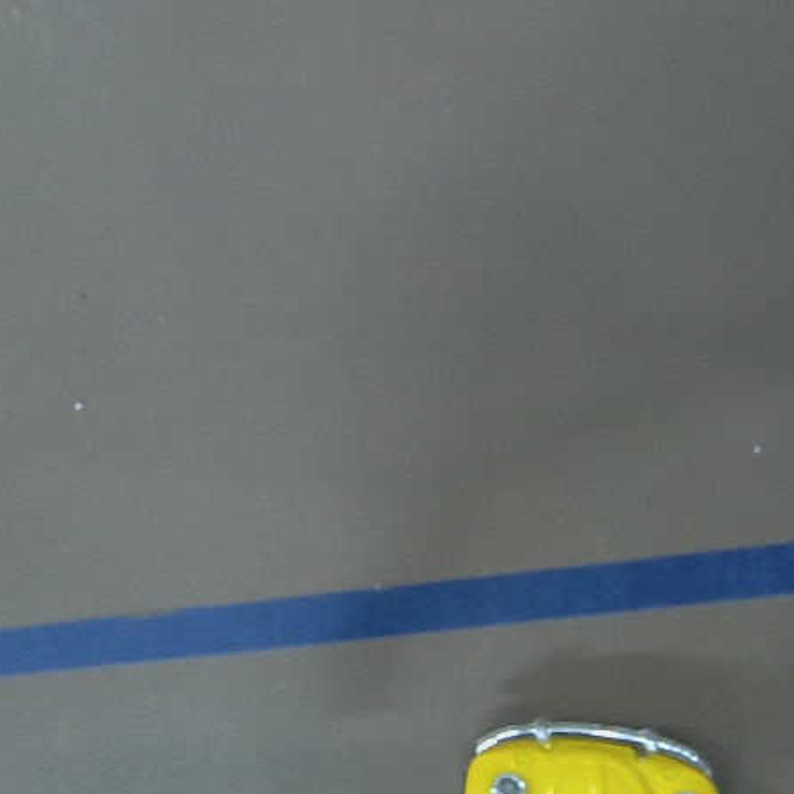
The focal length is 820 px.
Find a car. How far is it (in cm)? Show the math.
Pixel: (550, 786)
Endpoints: (465, 784), (713, 784)
Size in the image = 713 - 465 = 248 px
Physical size ≈ 4.4 cm
Distance from the camera = focal length * physical size / size in the image = 820 * 4.4 / 248 = 14.5 cm
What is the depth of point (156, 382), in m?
0.156
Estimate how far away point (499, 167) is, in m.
0.146
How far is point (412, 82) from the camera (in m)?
0.144
